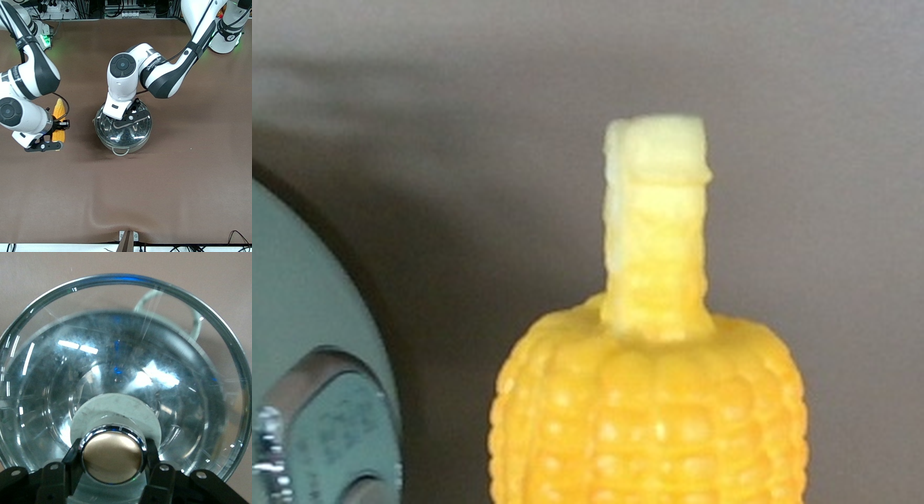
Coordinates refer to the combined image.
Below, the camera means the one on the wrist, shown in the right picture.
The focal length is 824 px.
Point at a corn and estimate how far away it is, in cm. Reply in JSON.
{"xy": [651, 496], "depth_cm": 10.9}
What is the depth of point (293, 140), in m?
0.329
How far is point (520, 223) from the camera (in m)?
0.335
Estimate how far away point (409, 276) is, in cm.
34.4
